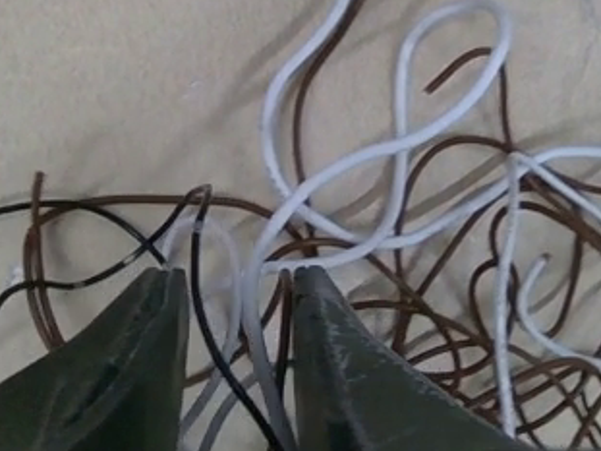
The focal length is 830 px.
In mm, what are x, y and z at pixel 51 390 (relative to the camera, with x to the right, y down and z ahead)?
(-26, 17, 89)

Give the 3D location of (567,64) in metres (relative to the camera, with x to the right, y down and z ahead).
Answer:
(0.066, -0.040, 0.206)

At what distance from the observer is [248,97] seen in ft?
0.604

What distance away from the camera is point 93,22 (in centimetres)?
17.2

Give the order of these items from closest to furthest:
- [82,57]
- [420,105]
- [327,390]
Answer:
1. [327,390]
2. [82,57]
3. [420,105]

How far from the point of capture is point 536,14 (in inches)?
7.93

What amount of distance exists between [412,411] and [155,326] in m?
0.039

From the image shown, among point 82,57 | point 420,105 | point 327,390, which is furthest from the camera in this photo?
point 420,105

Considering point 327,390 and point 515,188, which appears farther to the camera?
point 515,188

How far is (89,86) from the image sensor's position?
0.174 meters

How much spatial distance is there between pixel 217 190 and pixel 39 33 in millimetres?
51

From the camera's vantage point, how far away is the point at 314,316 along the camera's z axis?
11.6 cm

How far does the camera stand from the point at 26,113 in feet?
0.561

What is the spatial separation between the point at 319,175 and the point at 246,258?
0.083 ft

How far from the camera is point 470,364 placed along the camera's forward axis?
0.208 m

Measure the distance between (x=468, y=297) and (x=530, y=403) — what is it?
0.033m

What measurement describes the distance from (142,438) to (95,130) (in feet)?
0.342

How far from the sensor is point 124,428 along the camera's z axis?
8.0 centimetres

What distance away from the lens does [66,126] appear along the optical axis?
6.84 inches

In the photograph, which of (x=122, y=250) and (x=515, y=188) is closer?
(x=122, y=250)

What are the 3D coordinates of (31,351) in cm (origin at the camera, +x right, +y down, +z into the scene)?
(-5.7, 2.6, 17.8)

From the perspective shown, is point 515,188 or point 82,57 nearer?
point 82,57
